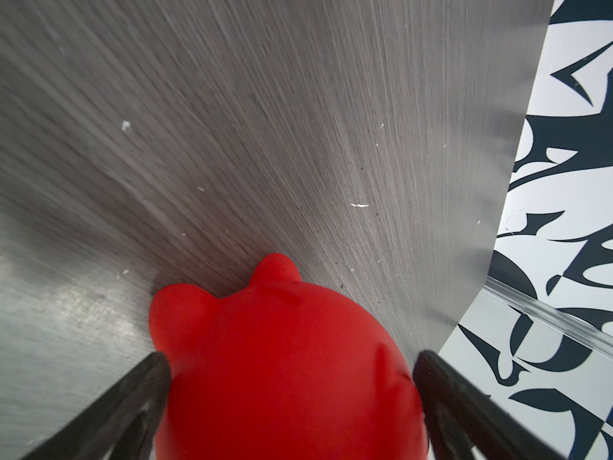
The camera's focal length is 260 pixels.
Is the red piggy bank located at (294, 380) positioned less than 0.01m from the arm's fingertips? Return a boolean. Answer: false
